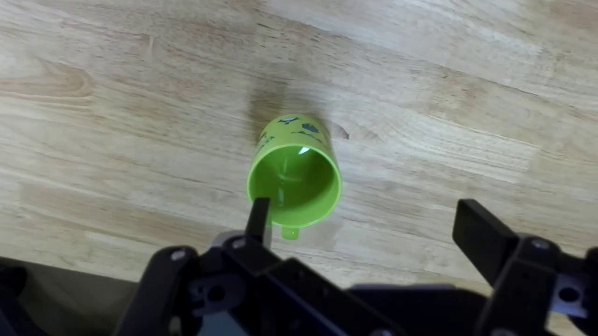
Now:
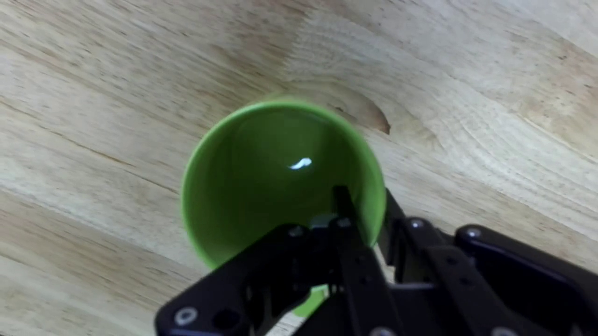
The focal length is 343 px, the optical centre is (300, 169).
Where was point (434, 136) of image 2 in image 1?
[376, 135]
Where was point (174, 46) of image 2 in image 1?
[216, 115]
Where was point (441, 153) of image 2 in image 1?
[382, 144]
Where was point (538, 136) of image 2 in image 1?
[439, 123]
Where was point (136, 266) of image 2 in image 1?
[218, 236]
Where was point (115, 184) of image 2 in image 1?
[198, 194]
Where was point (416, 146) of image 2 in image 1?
[366, 143]
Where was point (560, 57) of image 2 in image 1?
[443, 77]
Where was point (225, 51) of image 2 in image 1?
[245, 111]
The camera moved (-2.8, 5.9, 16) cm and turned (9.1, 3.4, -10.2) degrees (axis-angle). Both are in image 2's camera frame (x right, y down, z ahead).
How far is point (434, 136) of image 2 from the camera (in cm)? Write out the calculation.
Same point in image 1: (376, 135)
Lens distortion: small
With the camera's turn undone = (376, 135) rotated by (-9.1, -3.4, 10.2) degrees = (355, 201)
Shift in x = 355 − 434 = -79 px
Pixels from centre = 355 − 300 = 55 px
Depth = (focal length × move right − pixels from centre × move ahead) ÷ shift = (343 × (-2.8) − 55 × 16) ÷ (-79) = (-960.4 − 880) ÷ (-79) = -1840.4 ÷ (-79) = 23.3 cm
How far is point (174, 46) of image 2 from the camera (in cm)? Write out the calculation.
Same point in image 1: (216, 115)
Lens distortion: small
With the camera's turn undone = (216, 115) rotated by (-9.1, -3.4, 10.2) degrees = (202, 153)
Shift in y = 153 − 46 = 107 px
Pixels from centre = 153 − 169 = -16 px
Depth = (focal length × move down − pixels from centre × move ahead) ÷ shift = (343 × 5.9 − (-16) × 16) ÷ 107 = (2023.7 − (-256)) ÷ 107 = 2279.7 ÷ 107 = 21.3 cm
